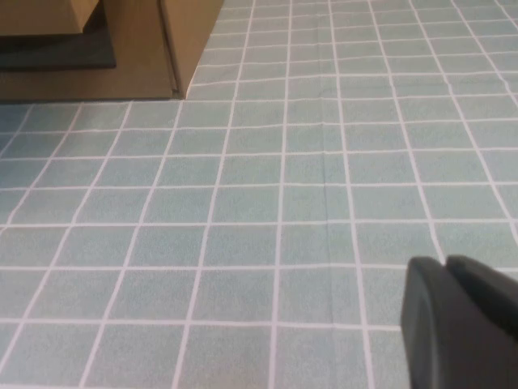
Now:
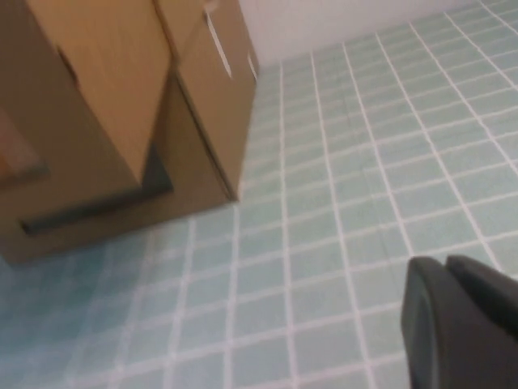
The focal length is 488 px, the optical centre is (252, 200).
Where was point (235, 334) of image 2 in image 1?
[153, 225]
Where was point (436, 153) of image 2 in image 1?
[396, 98]
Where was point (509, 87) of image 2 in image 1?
[480, 52]
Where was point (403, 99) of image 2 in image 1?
[376, 41]
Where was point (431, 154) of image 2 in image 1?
[391, 97]
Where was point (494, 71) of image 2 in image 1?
[469, 35]
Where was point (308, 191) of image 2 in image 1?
[261, 106]
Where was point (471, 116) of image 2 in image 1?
[438, 71]
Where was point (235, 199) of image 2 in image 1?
[183, 98]
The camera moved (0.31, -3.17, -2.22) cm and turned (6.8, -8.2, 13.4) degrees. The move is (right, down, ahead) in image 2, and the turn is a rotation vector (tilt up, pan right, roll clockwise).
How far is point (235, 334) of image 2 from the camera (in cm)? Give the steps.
Same point in image 1: (153, 225)
Lens distortion: small
Without the rotation = (153, 225) rotated by (-6.8, 8.2, -13.4) degrees = (238, 297)
Shift in y = 297 - 334 = -37 px
Pixels from centre = 297 - 200 = 97 px
Depth = (focal length · move down - pixels from centre · move ahead) / shift = (488 · (-3.17) - 97 · (-2.22)) / (-37) = (-1546.96 - (-215.34)) / (-37) = -1331.62 / (-37) = 36.0 cm
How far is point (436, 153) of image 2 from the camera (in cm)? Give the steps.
Same point in image 1: (396, 98)
Lens distortion: small
Without the rotation = (396, 98) rotated by (-6.8, 8.2, -13.4) degrees = (449, 114)
Shift in y = 114 - 153 = -39 px
Pixels from centre = 114 - 200 = -86 px
Depth = (focal length · move down - pixels from centre · move ahead) / shift = (488 · (-3.17) - (-86) · (-2.22)) / (-39) = (-1546.96 - 190.92) / (-39) = -1737.88 / (-39) = 44.6 cm
